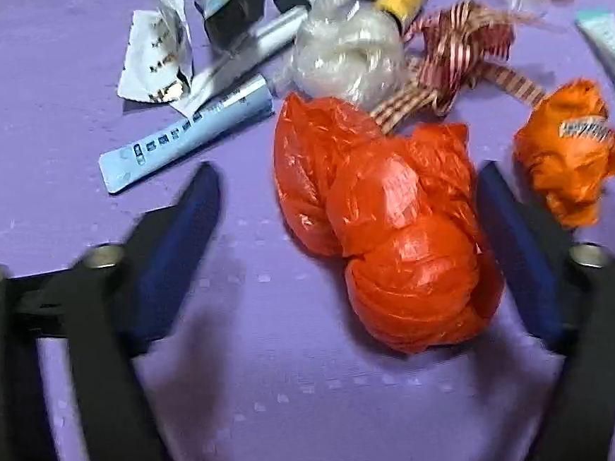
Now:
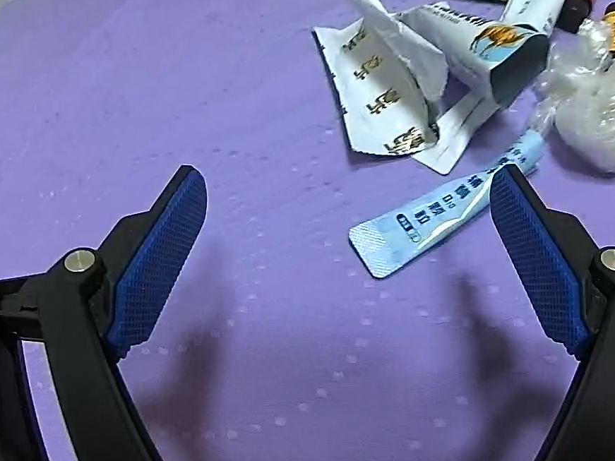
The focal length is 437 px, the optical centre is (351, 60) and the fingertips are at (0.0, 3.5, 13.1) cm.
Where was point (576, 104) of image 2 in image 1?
[310, 51]
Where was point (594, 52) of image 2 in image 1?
[330, 4]
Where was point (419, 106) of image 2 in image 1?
[185, 64]
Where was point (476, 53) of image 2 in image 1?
[206, 9]
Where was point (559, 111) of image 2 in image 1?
[296, 59]
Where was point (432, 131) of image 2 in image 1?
[188, 83]
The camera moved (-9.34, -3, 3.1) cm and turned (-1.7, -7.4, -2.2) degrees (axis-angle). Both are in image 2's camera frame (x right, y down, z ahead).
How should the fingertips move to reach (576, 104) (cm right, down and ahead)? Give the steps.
In image 1: (310, 51)
Lens distortion: too large to triangulate
Depth by eye ≈ 17.2 cm
Right of the camera ≈ 9.8 cm
Down from the camera ≈ 1.9 cm
Offset = (right, down, depth) - fingertips = (9.8, 1.9, 17.2) - (0.0, 3.5, 13.1) = (9.8, -1.6, 4.1) cm
Between the fingers? no
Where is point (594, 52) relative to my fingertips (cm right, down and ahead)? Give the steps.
In image 1: (330, 4)
Lens distortion: too large to triangulate
Depth by eye ≈ 18.0 cm
Right of the camera ≈ 11.2 cm
Down from the camera ≈ -0.4 cm
Offset = (right, down, depth) - fingertips = (11.2, -0.4, 18.0) - (0.0, 3.5, 13.1) = (11.2, -3.9, 4.9) cm
Between the fingers? no
